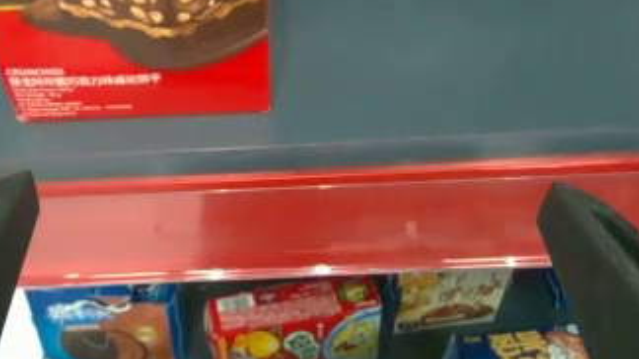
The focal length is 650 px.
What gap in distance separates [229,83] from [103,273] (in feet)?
0.264

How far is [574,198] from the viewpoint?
12.4 cm

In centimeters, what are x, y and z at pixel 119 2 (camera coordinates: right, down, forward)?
(-6.2, -5.4, 19.7)

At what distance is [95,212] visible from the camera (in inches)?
8.27

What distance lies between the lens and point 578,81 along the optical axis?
0.836 feet

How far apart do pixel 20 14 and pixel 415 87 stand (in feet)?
0.458

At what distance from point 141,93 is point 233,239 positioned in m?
0.060

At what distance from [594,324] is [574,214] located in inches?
0.79

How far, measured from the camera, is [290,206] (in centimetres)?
21.9

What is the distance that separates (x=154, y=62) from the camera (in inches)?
8.41

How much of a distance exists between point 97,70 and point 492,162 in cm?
13.7

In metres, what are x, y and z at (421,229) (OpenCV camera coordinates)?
(0.034, 0.018, 0.228)

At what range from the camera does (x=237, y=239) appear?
22.1cm

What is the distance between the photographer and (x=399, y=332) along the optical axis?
60.5 centimetres

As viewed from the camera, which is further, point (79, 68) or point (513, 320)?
point (513, 320)

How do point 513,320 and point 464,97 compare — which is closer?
point 464,97

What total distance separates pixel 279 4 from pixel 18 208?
19.2cm

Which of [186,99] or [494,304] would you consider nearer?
[186,99]

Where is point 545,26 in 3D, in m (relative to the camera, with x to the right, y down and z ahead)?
(0.090, -0.061, 0.279)

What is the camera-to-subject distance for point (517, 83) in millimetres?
253

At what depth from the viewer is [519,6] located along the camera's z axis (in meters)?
0.288
